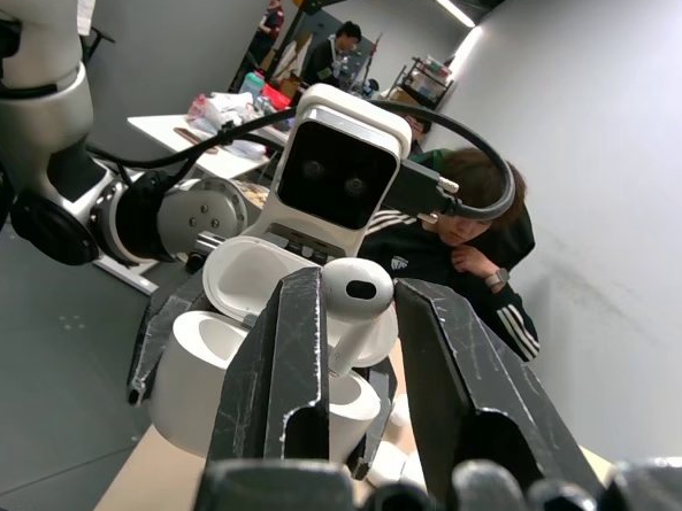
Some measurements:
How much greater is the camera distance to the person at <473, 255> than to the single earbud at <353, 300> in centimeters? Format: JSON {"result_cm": 94.5}
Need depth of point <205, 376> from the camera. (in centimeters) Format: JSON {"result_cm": 9.8}
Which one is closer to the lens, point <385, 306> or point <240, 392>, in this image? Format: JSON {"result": "point <240, 392>"}
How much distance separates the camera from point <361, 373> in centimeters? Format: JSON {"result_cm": 15.8}
